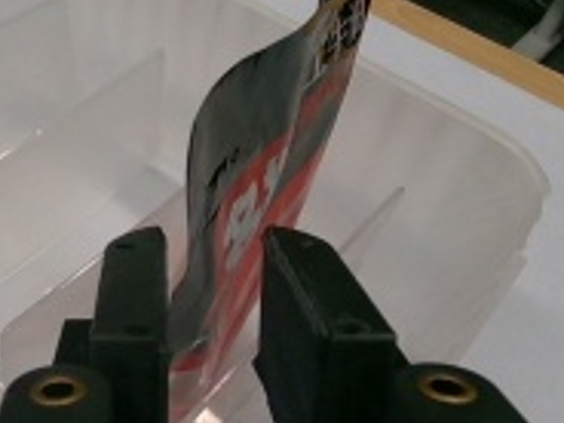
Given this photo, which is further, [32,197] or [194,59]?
[194,59]

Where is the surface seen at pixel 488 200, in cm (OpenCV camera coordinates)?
(6.0, -0.3, 21.4)

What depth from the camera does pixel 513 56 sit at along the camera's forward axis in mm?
442

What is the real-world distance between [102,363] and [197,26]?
19.4cm

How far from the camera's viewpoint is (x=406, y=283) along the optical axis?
0.257 meters

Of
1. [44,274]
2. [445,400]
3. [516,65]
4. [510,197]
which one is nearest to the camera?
[445,400]

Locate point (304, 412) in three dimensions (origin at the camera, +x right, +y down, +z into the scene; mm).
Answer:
(3, 24, 81)

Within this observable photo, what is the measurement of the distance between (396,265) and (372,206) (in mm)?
27

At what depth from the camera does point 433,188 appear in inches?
8.91

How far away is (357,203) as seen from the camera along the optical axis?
0.246 meters

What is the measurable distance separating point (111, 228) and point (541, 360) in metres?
0.175

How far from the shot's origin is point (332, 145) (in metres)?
0.238

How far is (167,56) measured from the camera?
260 mm

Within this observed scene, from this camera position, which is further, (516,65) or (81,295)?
(516,65)

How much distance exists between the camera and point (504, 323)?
0.283m

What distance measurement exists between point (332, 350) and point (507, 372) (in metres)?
0.211

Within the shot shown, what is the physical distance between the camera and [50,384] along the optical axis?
6.7 centimetres

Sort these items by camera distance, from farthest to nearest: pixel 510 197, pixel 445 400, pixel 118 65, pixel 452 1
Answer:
pixel 452 1 → pixel 118 65 → pixel 510 197 → pixel 445 400

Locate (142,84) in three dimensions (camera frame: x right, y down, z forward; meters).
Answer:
(-0.053, -0.049, 0.251)

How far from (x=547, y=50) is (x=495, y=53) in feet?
4.232

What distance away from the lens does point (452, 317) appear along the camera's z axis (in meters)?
0.198

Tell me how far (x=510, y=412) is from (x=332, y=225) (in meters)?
0.188

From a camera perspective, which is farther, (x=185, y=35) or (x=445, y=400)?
(x=185, y=35)
